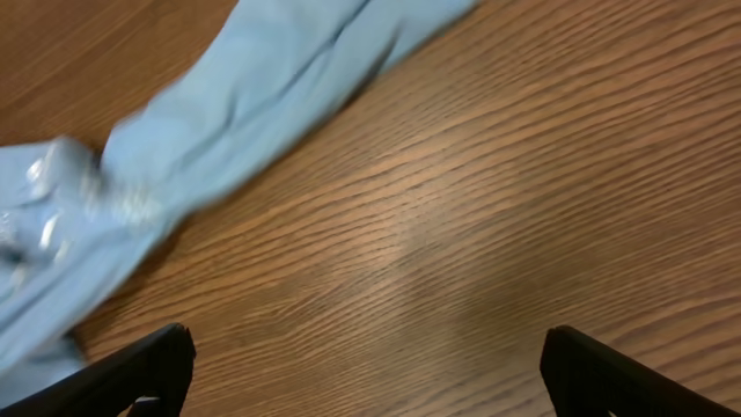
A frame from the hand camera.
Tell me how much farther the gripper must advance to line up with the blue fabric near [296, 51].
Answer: 24.8 centimeters
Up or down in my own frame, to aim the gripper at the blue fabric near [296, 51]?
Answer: up
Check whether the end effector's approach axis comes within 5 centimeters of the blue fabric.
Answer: no
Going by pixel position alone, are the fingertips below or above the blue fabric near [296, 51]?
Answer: below
